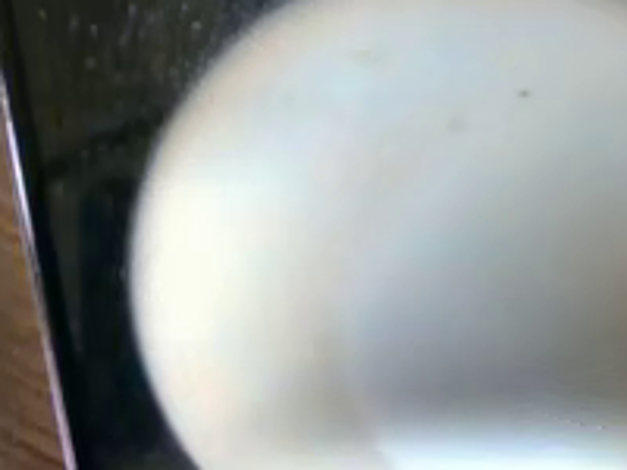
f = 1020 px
How far is the point at [603, 355] from where the picture was taken?
Answer:
78 mm, roughly.
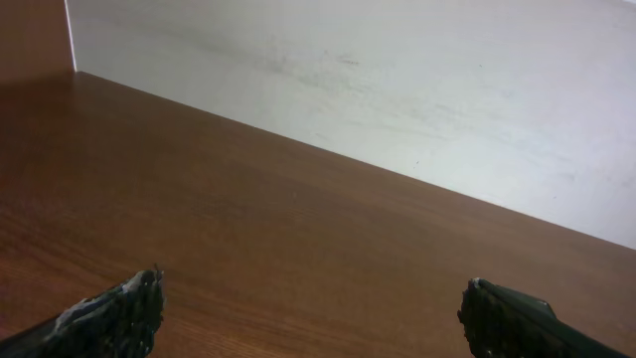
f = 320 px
How far is the point at [495, 340] from where the picture was taken?
Answer:
83 mm, roughly.
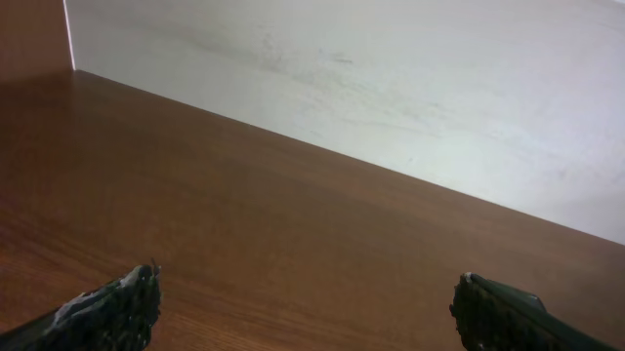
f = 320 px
How far is the point at [163, 252] from where the picture was taken?
Answer:
312 mm, roughly.
